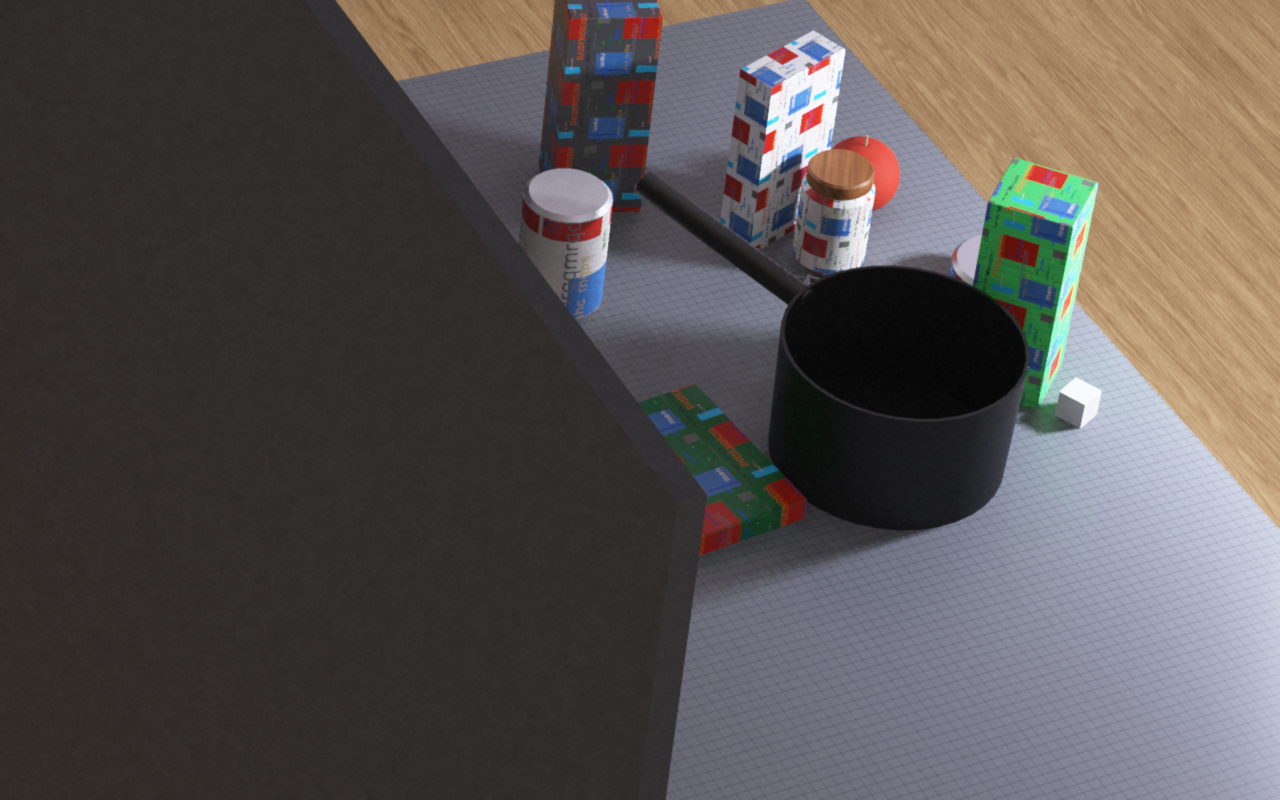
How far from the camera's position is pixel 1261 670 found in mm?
3217

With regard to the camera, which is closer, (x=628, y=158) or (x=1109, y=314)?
(x=628, y=158)

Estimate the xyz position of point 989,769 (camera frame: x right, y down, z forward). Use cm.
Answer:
(26.1, 27.6, 310.2)

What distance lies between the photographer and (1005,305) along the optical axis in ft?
11.128

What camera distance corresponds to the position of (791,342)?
3366mm

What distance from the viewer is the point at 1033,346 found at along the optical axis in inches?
134.06

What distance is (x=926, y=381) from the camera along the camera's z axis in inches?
135.63

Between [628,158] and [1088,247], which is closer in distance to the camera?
[628,158]

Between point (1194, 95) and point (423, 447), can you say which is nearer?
point (423, 447)

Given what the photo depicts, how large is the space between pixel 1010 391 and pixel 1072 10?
221.1 cm

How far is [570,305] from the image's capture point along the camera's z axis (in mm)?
3461

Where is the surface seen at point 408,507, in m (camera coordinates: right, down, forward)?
(-0.159, 0.074, 2.848)

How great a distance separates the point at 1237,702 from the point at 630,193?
741 mm

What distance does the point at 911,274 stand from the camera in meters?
3.387

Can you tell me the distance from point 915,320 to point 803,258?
0.569ft

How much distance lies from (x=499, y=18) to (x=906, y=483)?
82.89 inches

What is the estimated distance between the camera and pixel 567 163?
11.673 feet

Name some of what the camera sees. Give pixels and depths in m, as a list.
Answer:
- box [779, 135]: 3.506 m
- block [1078, 403]: 3.417 m
